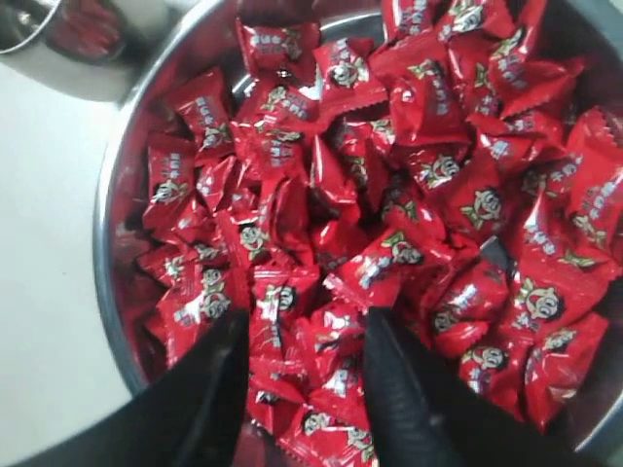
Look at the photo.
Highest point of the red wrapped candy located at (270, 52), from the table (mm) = 17
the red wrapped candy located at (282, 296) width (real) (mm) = 24
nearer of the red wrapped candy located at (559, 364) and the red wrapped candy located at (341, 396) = red wrapped candy located at (559, 364)
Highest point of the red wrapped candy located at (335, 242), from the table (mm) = 28
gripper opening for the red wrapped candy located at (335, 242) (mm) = 20
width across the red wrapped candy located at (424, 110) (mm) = 23
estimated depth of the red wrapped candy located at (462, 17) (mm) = 186
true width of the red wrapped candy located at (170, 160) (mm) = 20
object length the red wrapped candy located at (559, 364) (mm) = 38
